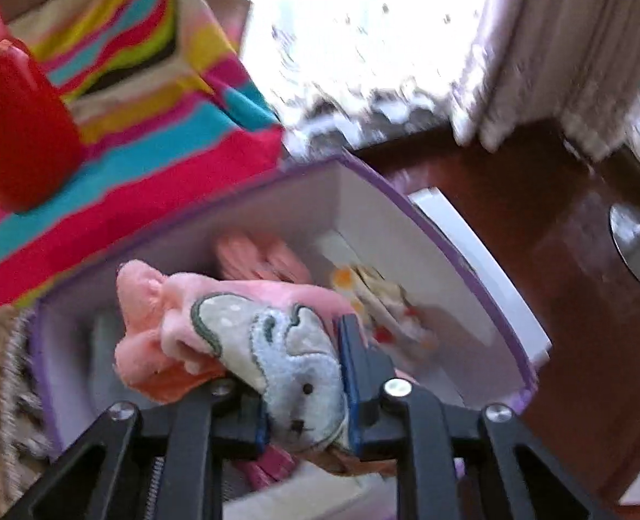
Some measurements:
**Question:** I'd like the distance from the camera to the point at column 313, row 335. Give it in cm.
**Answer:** 9.2 centimeters

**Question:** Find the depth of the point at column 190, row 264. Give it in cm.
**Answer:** 27.6 centimeters

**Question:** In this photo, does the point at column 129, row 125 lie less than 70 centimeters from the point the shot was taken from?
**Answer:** Yes

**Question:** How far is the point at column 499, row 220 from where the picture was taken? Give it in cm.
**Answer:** 102.5 centimeters

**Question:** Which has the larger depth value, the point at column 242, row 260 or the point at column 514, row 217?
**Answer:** The point at column 514, row 217

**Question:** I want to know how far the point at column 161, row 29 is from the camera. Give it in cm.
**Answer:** 39.0 centimeters

